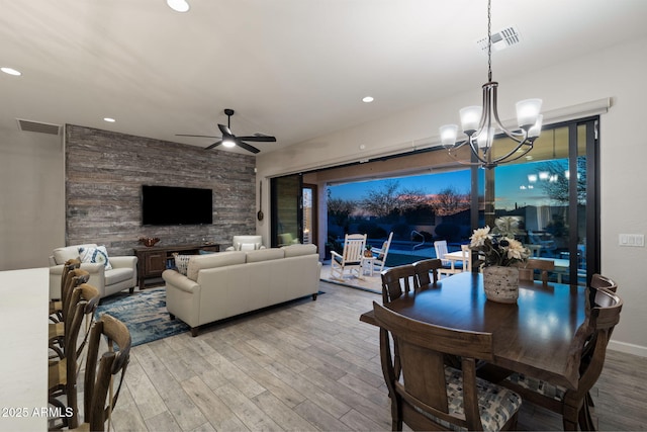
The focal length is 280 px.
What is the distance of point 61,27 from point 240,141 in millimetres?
2131

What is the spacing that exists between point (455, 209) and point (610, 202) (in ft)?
16.2

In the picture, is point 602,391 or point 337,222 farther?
point 337,222

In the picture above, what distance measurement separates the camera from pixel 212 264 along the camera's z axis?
3238 mm

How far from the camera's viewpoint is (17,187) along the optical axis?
524cm

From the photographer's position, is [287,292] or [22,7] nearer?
[22,7]

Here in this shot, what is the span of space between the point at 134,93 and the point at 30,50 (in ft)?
3.43

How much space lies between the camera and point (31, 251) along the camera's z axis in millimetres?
5387

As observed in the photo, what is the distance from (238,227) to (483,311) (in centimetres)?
630

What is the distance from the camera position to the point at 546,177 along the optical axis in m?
3.19

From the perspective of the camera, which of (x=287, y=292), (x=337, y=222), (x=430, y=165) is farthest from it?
(x=337, y=222)

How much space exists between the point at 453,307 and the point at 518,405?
54cm

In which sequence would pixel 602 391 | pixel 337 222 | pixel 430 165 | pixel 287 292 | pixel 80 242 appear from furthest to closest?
pixel 337 222 > pixel 430 165 > pixel 80 242 > pixel 287 292 > pixel 602 391

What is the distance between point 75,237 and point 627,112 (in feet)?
25.1

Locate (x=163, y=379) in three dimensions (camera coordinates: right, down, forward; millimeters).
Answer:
(-1308, 1337, 2299)

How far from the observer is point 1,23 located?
236cm

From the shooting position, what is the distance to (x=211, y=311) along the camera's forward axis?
10.6 ft

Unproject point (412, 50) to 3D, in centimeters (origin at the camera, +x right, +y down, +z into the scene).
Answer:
(87, -161, 274)

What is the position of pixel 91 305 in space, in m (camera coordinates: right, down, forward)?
(-1.18, 0.45, 1.43)

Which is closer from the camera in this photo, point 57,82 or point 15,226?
point 57,82

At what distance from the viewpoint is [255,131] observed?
17.4 feet

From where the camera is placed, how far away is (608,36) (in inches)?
101

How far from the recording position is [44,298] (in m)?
1.81
